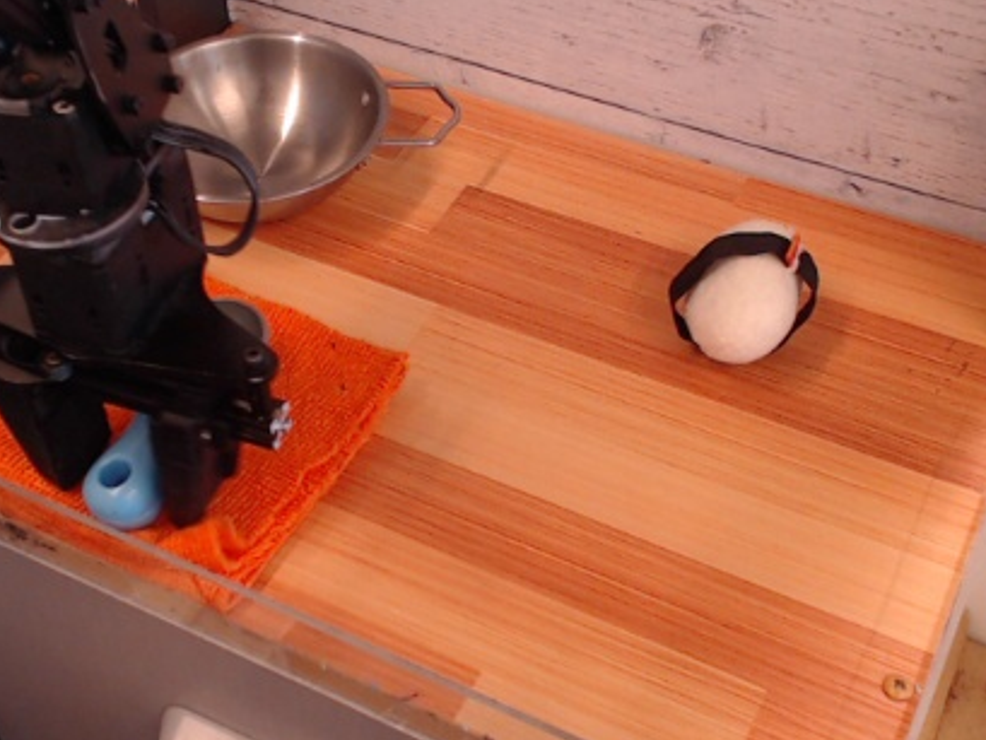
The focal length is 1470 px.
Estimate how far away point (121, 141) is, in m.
0.338
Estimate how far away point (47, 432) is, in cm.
41.2
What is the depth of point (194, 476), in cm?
39.3
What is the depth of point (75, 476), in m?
0.432
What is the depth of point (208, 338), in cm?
38.0
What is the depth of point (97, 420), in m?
0.436
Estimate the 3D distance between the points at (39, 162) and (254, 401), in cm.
8.4
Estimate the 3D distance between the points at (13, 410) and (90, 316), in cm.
5.5
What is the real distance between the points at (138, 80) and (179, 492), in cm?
11.9
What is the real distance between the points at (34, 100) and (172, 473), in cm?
11.7
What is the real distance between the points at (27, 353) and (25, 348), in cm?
0.2
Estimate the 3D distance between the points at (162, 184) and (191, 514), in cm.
9.5
